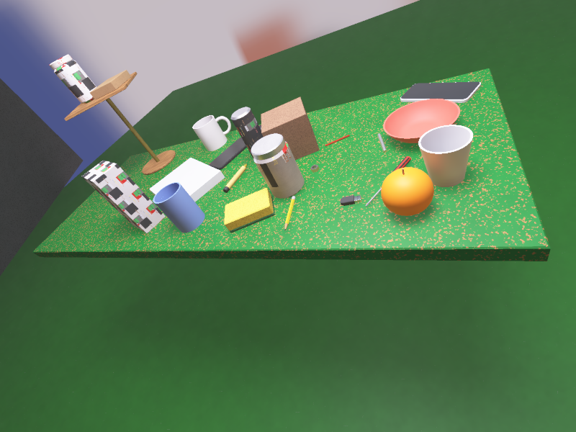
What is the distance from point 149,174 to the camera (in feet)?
3.406

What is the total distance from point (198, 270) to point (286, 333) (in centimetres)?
78.4

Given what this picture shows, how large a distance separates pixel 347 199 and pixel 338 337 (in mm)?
850

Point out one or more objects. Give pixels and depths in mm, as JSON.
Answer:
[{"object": "jar", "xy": [277, 165], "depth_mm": 571}, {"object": "mug", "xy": [179, 207], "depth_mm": 643}, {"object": "can", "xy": [247, 127], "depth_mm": 717}, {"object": "sponge", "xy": [248, 210], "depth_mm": 602}]

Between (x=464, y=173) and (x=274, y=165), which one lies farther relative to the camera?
(x=274, y=165)

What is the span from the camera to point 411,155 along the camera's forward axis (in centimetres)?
57.0

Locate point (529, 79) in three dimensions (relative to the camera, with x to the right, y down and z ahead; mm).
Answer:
(1531, -865, 1887)

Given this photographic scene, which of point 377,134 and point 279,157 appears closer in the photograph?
point 279,157

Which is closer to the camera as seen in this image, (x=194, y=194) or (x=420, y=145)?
(x=420, y=145)

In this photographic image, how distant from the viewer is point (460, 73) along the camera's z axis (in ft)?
7.426

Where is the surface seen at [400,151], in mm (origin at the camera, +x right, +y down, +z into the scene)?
(224, -128, 592)

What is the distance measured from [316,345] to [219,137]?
888 mm

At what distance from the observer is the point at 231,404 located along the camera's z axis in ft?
3.882

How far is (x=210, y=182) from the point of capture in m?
0.782

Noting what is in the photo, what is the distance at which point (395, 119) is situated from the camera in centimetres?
63.8

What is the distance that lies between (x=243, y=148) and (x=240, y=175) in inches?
5.56

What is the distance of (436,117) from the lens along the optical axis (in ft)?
2.001

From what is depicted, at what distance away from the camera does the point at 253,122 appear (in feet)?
2.362
